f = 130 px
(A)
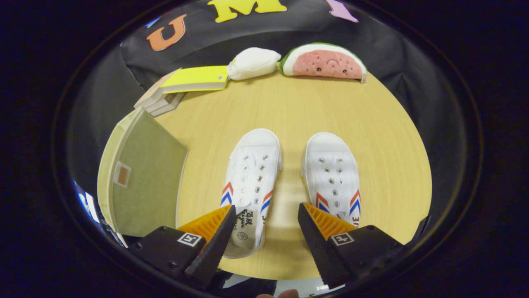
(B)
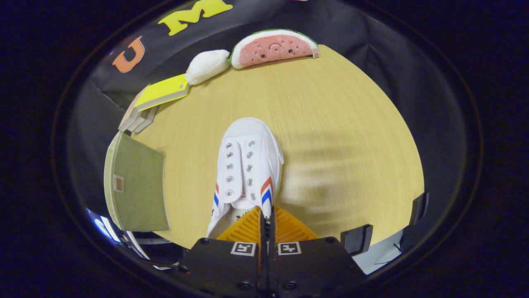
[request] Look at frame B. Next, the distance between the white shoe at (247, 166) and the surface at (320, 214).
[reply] I'd say 13.3 cm.
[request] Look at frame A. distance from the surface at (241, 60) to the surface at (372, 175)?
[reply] About 51.1 cm.
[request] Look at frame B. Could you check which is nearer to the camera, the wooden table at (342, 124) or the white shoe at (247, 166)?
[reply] Closer: the white shoe
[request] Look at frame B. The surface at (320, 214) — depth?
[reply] Estimated at 16.4 cm.
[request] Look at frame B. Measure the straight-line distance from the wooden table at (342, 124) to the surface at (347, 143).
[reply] Close to 4.8 cm.
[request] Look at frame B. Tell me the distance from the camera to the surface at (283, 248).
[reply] 6.0 cm from the camera.
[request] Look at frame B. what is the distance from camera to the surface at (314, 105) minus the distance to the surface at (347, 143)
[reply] Depth difference is 5.4 cm.
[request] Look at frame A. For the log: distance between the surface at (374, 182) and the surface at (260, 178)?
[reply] 20.2 cm
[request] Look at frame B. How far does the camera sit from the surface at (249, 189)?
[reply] Maybe 14.0 cm.
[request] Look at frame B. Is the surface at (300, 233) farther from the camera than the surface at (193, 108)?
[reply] nope
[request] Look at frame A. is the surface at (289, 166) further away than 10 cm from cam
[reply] yep
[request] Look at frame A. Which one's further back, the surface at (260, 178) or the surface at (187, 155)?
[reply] My answer is the surface at (187, 155).
